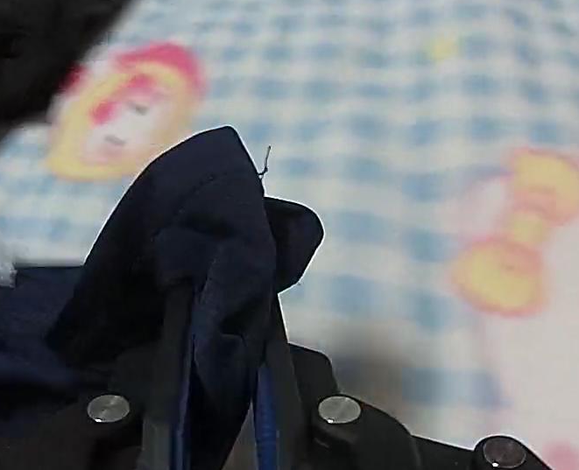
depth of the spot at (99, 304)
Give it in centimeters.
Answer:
13 cm
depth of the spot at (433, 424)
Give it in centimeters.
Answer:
17 cm
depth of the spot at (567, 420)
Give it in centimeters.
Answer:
16 cm
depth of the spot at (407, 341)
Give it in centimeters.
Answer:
19 cm
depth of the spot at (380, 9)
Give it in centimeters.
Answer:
30 cm
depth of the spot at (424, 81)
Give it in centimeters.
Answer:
26 cm
